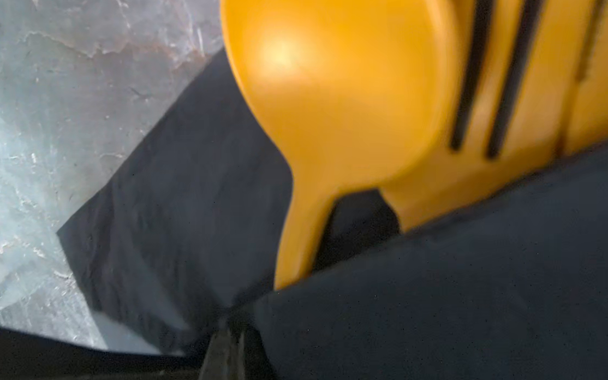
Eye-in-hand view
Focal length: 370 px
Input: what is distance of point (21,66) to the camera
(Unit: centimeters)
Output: 13.2 cm or so.
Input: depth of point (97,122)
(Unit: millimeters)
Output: 114 mm from the camera.
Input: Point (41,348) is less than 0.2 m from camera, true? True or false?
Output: True
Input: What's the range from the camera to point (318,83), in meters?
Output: Around 0.060 m.
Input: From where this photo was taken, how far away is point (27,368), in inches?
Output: Estimated at 3.1 in.
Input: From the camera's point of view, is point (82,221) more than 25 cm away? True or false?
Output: False
